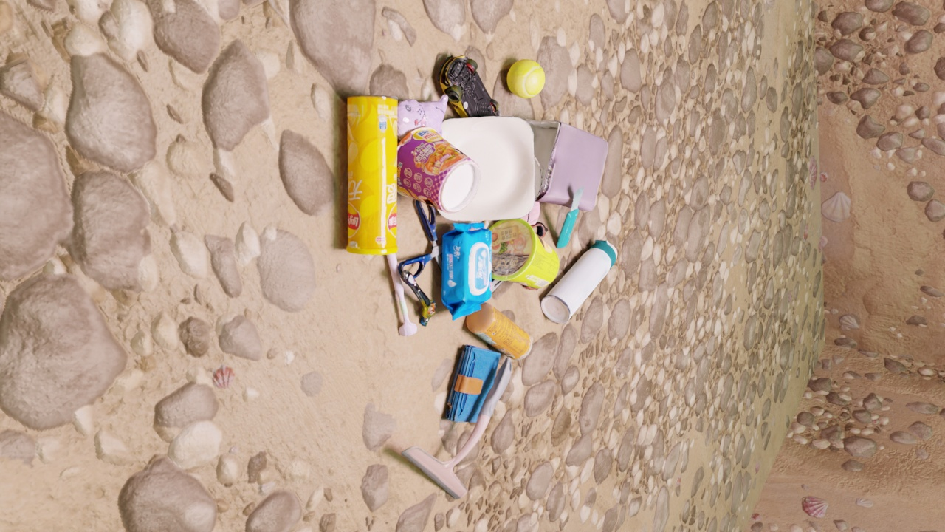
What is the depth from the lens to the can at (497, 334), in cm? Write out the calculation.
Edge pixels: (473, 312), (528, 354)
Actual size across the line of sight: about 12.3 cm
Size in the image = sqrt((528 - 473)^2 + (354 - 312)^2) = 69 px
Focal length: about 680 px
Distance from the camera = focal length * actual size / size in the image = 680 * 12.3 / 69 = 121.2 cm
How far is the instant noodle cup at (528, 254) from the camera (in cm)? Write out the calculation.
Edge pixels: (491, 259), (559, 259)
Actual size across the line of sight: about 11.9 cm
Size in the image = 559 - 491 = 68 px
Distance from the camera = focal length * actual size / size in the image = 680 * 11.9 / 68 = 119.0 cm
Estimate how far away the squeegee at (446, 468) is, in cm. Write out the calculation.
Edge pixels: (405, 458), (512, 360)
Actual size across the line of sight: about 24.9 cm
Size in the image = sqrt((512 - 405)^2 + (458 - 360)^2) = 145 px
Distance from the camera = focal length * actual size / size in the image = 680 * 24.9 / 145 = 116.8 cm
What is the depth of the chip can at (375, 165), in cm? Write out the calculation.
Edge pixels: (372, 95), (371, 254)
Actual size across the line of sight: about 21.8 cm
Size in the image = sqrt((372 - 371)^2 + (254 - 95)^2) = 159 px
Distance from the camera = focal length * actual size / size in the image = 680 * 21.8 / 159 = 93.2 cm
